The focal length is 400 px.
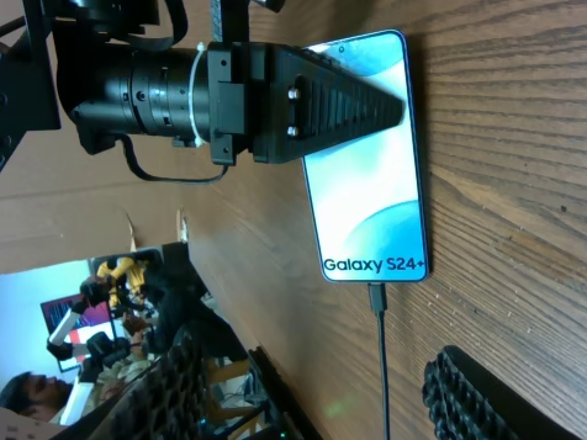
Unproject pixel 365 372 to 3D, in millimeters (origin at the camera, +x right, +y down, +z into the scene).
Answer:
(66, 138, 358)

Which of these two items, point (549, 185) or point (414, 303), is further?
point (414, 303)

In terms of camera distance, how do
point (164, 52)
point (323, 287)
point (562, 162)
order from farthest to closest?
point (323, 287)
point (164, 52)
point (562, 162)

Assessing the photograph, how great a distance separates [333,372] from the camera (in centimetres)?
41.4

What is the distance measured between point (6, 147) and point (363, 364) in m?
0.306

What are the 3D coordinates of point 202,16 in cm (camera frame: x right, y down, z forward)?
(-12.5, -28.4, 56.7)

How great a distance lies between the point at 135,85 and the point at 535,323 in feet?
0.850

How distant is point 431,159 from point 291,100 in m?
0.094

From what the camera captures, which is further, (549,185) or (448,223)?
(448,223)

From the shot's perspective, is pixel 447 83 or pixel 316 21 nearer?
pixel 447 83

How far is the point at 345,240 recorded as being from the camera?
0.277 metres

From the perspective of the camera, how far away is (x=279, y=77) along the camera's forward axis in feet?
0.721

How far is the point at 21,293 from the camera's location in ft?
10.754

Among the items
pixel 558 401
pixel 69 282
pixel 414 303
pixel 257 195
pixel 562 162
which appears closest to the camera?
pixel 562 162

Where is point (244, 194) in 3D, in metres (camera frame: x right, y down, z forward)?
(-0.064, -0.035, 0.546)

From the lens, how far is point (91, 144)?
0.882 ft

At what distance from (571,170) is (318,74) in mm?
136

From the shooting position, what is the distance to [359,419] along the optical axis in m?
0.382

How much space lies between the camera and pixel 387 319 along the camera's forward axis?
1.038 feet

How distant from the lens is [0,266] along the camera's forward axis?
779mm

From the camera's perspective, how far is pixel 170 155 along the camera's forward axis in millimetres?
869

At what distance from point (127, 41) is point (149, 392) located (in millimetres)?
244

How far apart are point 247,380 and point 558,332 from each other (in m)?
0.490
